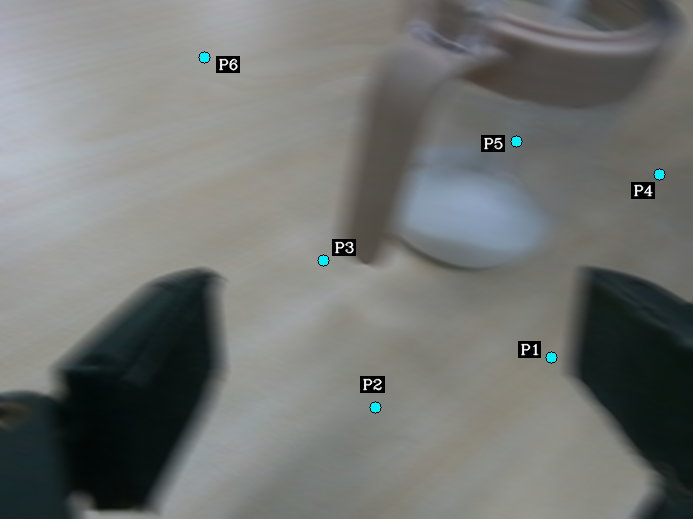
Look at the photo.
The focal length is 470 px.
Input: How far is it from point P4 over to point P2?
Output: 0.205 metres
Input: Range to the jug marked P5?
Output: 0.146 metres
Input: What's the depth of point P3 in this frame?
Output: 0.185 metres
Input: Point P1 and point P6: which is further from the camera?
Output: point P6
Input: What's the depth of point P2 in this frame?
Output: 0.150 metres
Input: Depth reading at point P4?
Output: 0.243 metres
